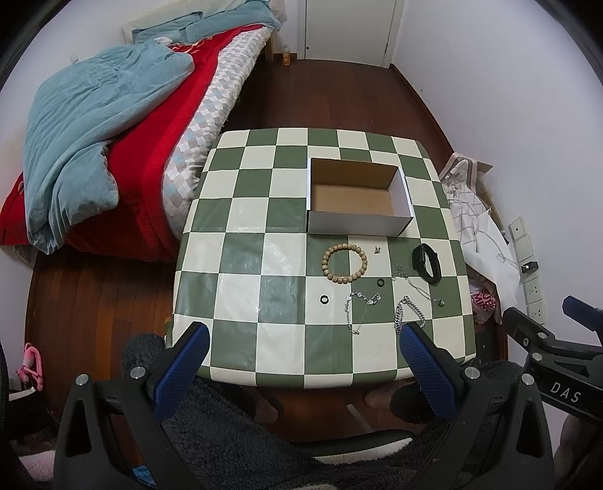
From the lens, pixel (348,114) is about 126.7 centimetres away.
From the lens, pixel (331,384) is about 32.0 centimetres away.
From the lens, pixel (259,184) is about 45.6 centimetres away.
From the lens, pixel (473,224) is about 72.1 centimetres away.
From the lens, pixel (162,227) is about 49.6 centimetres away.
